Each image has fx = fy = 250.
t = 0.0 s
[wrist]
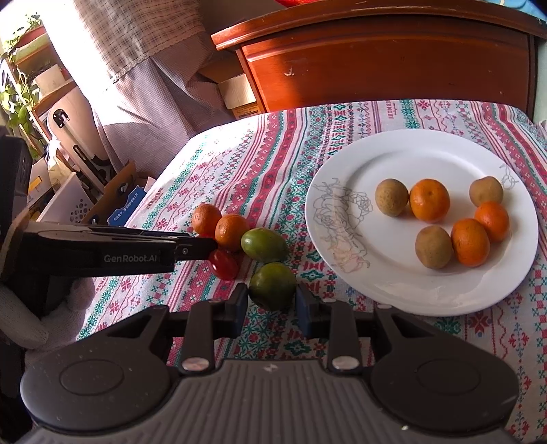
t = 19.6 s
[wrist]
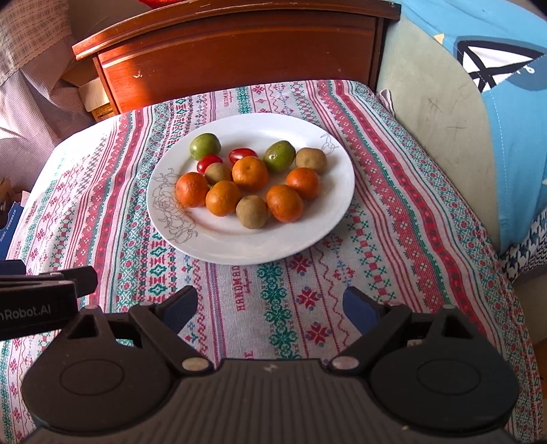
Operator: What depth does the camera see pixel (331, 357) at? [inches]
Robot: 6.1
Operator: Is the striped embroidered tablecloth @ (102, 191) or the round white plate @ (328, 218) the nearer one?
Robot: round white plate
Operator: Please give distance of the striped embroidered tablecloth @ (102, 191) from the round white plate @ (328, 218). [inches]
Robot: 10.2
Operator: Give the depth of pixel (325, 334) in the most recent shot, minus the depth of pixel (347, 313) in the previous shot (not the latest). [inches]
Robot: 3.2
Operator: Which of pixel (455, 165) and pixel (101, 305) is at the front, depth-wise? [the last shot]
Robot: pixel (101, 305)
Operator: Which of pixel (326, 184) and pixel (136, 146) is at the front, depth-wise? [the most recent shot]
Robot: pixel (326, 184)
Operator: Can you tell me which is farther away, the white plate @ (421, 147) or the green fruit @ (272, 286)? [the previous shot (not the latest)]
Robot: white plate
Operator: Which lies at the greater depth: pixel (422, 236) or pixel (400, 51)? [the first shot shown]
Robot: pixel (400, 51)
